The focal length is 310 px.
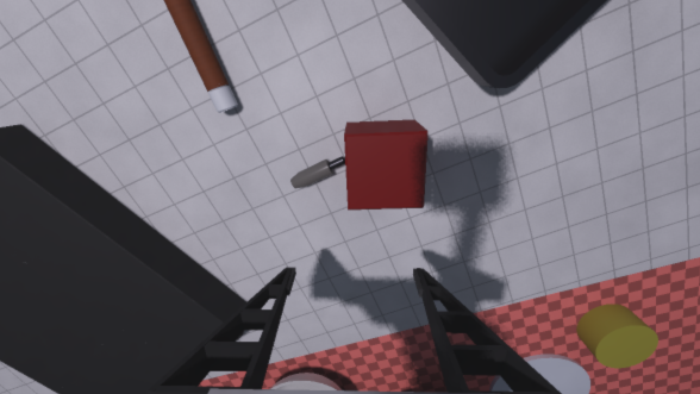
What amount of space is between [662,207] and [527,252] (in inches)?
3.62

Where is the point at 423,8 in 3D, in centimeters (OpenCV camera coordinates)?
(3.7, -9.4, 15.9)

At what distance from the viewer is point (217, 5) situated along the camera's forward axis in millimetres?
178

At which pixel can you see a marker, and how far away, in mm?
[199,48], 175 mm

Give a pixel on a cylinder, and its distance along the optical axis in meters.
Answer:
[617, 336], 0.232 meters

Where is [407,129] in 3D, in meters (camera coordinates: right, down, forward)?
(0.031, -0.036, 0.167)

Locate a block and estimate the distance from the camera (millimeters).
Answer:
(386, 164), 166 millimeters

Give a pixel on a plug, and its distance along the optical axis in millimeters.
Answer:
(316,173), 203 millimeters

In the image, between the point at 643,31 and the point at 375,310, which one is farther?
the point at 375,310

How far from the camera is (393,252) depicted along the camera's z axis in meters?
0.236

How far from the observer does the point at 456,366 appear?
10.9 centimetres

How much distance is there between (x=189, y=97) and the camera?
197mm

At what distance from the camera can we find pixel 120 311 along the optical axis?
22.2 centimetres

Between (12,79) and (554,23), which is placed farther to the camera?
(12,79)

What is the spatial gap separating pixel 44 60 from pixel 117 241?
0.119 m

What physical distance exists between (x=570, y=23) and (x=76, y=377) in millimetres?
420

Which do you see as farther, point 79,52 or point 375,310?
point 375,310

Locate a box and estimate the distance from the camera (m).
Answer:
(76, 279), 0.213 m

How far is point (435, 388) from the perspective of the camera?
0.952 feet

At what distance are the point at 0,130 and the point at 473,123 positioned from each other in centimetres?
29.5

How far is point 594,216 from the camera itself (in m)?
0.222

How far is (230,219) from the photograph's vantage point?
22.9 cm
